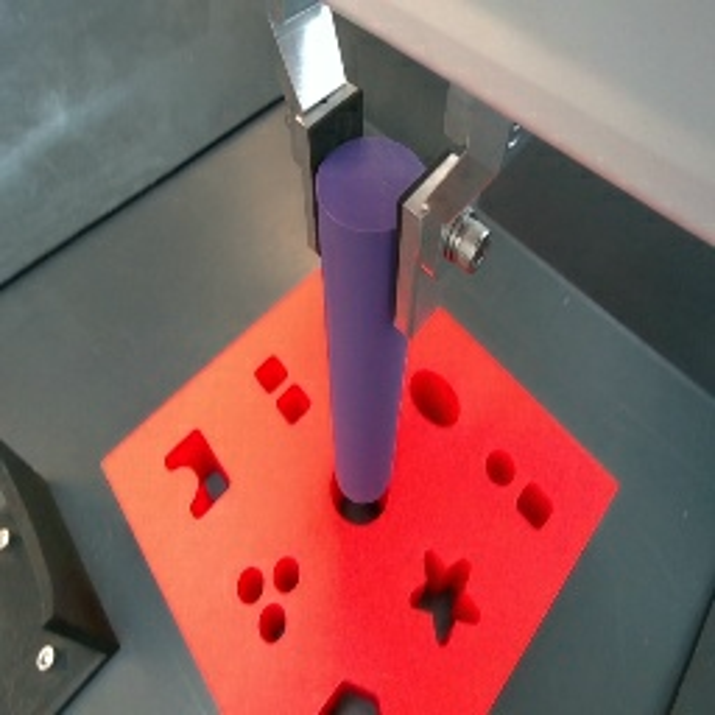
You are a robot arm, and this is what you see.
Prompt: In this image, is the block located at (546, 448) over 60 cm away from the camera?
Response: no

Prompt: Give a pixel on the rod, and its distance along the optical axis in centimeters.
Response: (358, 364), 15.0 cm

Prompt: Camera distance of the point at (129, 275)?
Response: 40.9 cm

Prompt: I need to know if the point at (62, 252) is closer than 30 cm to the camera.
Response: no

